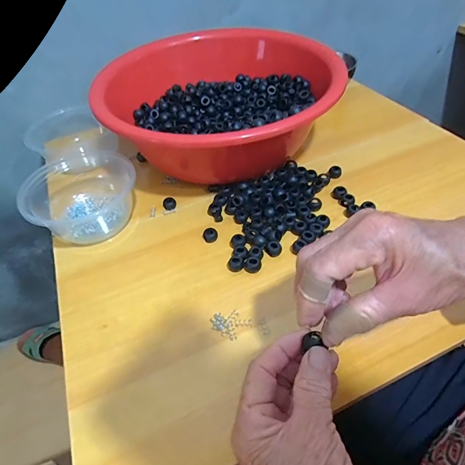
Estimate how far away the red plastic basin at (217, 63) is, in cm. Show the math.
Opposite edges: (87, 97), (343, 95)
Actual size ≈ 38.5 cm
Apparent size = √((343 - 87)² + (97 - 95)²) = 256 px
Focal length ≈ 340 px
Depth = focal length × actual size / apparent size = 340 × 38.5 / 256 = 51.1 cm
